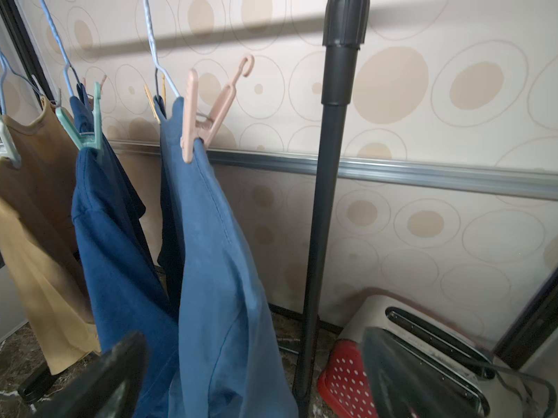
Is 0.3 m of forward travel enough to carry the fingertips beyond the point where they line up with the teal clothespin seen at (84, 140)? -> Yes
Which horizontal direction, as seen in the wrist camera image, should the pink clothespin seen at (202, 129) be moved so it's aligned with the gripper? -> right
Horizontal position check: is the pink clothespin seen at (202, 129) right or left of the teal clothespin seen at (84, 140) in the image? -> right
To steer the gripper toward the pink clothespin seen at (202, 129), which vertical direction in the image is correct? -> up
